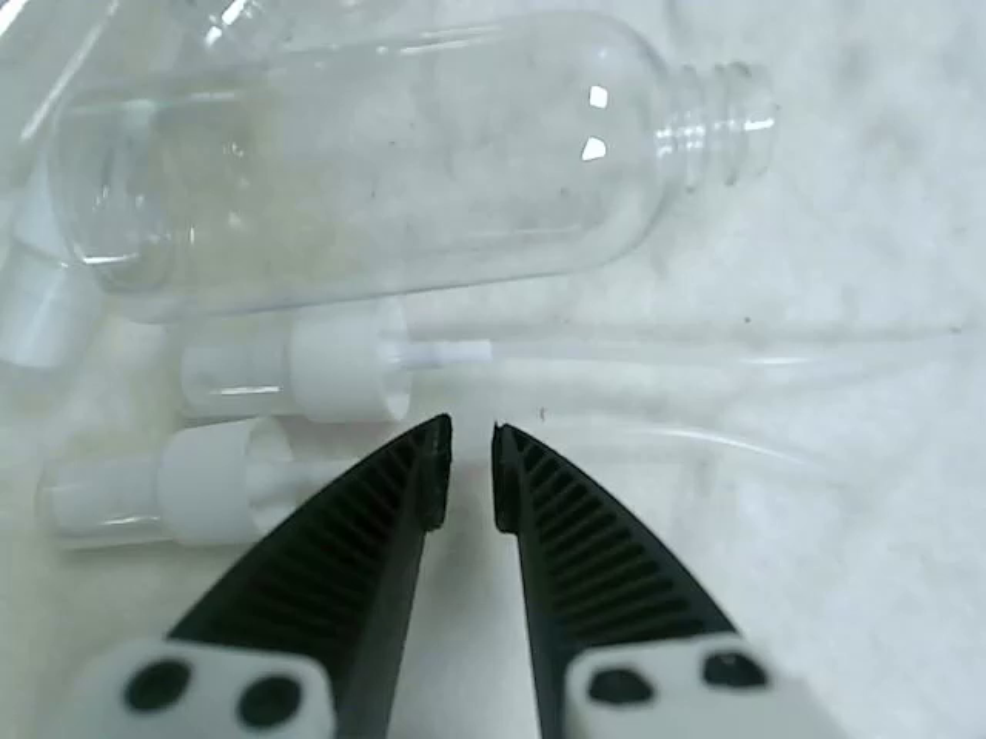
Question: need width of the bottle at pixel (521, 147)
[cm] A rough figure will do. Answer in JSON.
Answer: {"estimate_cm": 5}

